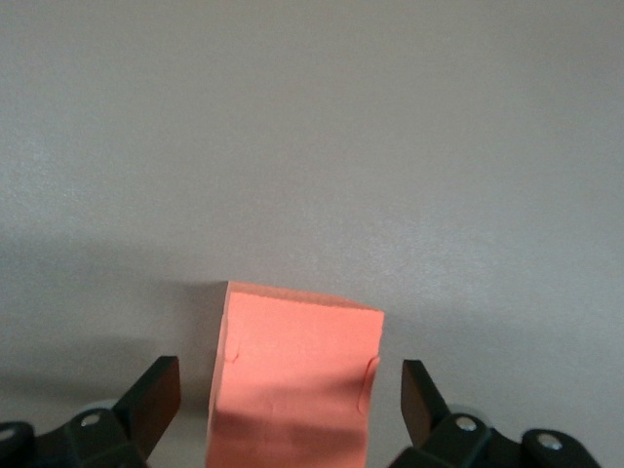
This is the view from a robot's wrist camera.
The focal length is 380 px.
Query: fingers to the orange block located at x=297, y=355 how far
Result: The fingertips are 0.037 m from the orange block located at x=297, y=355.
